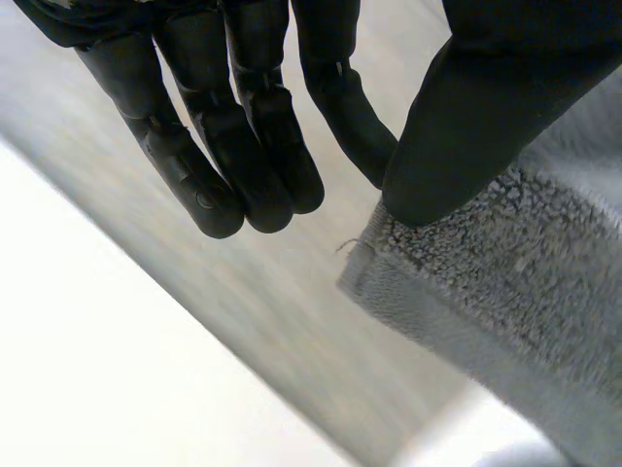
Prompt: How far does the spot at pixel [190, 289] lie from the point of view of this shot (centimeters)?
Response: 59.1

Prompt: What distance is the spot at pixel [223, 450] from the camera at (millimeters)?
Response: 585

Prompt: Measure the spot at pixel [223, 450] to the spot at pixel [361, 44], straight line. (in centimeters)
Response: 63.9

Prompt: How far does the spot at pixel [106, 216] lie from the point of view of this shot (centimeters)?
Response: 58.4

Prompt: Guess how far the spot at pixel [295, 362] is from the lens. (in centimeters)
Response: 59.7

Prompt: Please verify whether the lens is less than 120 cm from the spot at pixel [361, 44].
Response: yes

